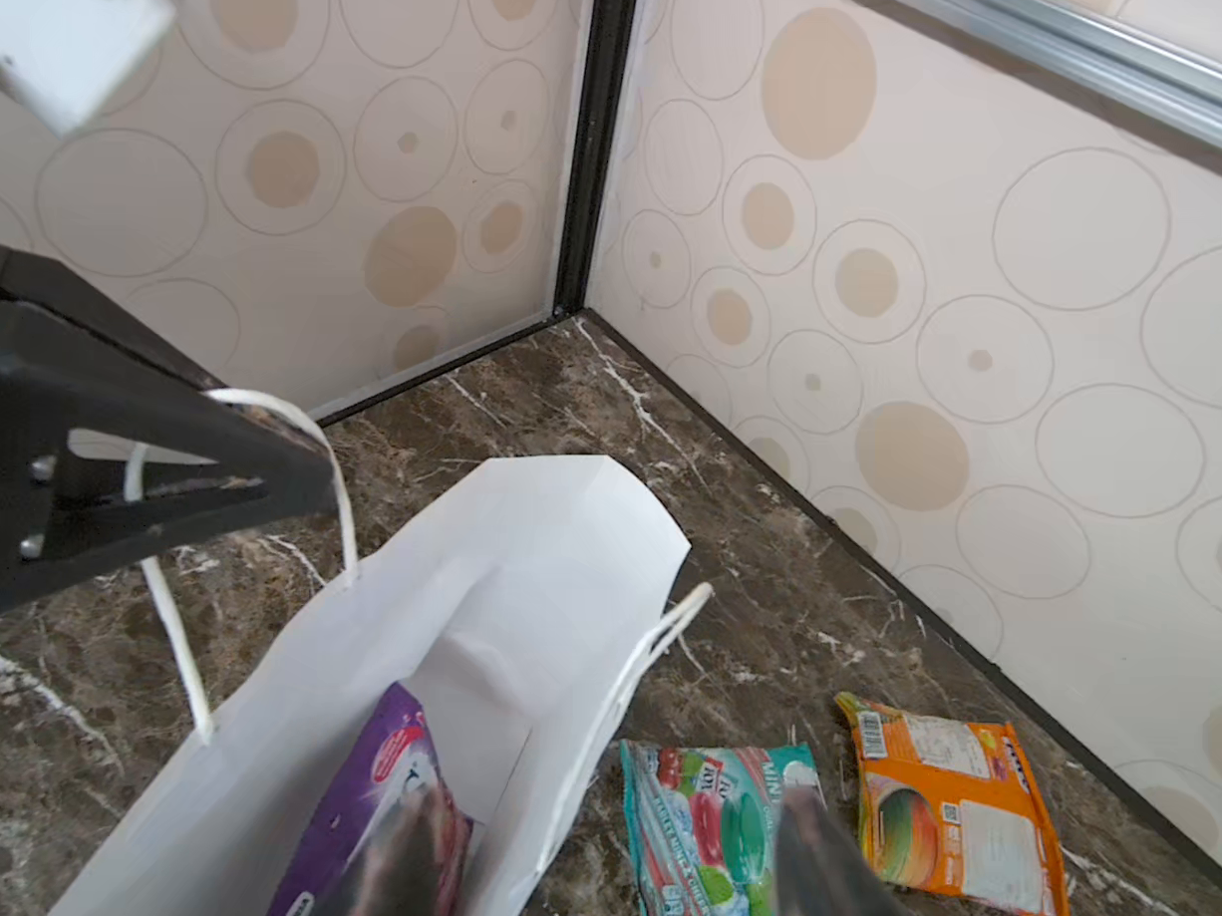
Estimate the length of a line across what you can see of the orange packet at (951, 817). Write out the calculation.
True size ~ 12.3 cm
Opposite edges: (937, 893), (970, 723)
Size in pixels = sqrt((970 - 937)**2 + (893 - 723)**2) = 173 px
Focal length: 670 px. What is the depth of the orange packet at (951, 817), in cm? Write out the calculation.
Depth = focal length * true size / size in pixels = 670 * 12.3 / 173 = 47.6 cm
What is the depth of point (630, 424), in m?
0.72
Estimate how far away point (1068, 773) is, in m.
0.56
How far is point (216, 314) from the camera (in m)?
0.57
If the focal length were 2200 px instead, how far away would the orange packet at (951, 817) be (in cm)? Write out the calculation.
Depth = focal length * true size / size in pixels = 2200 * 12.3 / 173 = 156.4 cm
